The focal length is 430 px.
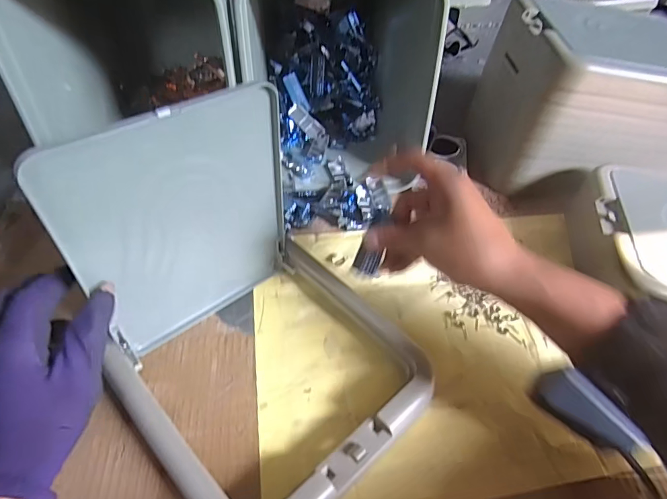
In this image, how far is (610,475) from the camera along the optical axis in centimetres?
32.7

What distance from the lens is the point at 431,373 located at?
0.361 meters

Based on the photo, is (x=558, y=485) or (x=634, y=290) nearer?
(x=558, y=485)

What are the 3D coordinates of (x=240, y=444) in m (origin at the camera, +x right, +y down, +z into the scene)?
(-0.074, 0.158, 0.346)

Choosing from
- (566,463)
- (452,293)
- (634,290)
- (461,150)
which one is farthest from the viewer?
(461,150)

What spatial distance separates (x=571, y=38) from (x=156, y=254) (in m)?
0.557

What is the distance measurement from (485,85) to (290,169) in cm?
31.0

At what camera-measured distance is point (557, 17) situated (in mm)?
540

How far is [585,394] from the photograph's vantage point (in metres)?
0.267

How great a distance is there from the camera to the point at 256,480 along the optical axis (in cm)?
32.6

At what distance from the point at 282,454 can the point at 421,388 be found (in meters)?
0.124

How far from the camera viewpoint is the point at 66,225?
0.935 ft

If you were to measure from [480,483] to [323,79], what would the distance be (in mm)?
559

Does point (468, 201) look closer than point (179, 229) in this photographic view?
Yes

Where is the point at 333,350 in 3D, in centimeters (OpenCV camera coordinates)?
(0.1, 9.7, 40.7)

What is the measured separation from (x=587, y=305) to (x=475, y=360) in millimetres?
151

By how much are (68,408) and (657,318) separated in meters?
0.378

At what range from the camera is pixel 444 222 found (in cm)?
31.2

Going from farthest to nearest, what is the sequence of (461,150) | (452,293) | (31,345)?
(461,150) > (452,293) > (31,345)

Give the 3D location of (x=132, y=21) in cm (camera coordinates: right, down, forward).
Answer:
(-31.3, -35.8, 71.1)

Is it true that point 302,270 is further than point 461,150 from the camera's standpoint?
No

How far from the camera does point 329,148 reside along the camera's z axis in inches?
24.99

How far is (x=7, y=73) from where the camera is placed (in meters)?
0.431
